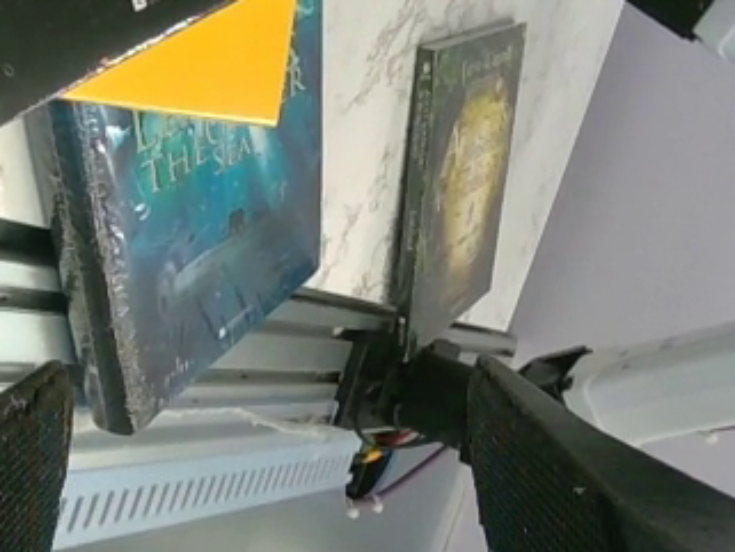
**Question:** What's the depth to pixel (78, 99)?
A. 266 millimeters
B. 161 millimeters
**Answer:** A

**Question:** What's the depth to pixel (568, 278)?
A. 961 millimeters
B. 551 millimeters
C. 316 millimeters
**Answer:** A

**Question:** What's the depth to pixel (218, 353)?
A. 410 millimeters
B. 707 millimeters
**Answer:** A

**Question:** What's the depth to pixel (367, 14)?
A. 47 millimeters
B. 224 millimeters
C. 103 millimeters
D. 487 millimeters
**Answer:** D

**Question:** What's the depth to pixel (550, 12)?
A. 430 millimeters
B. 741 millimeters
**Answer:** B

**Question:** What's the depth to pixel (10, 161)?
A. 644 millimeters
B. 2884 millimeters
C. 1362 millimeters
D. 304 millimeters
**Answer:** D

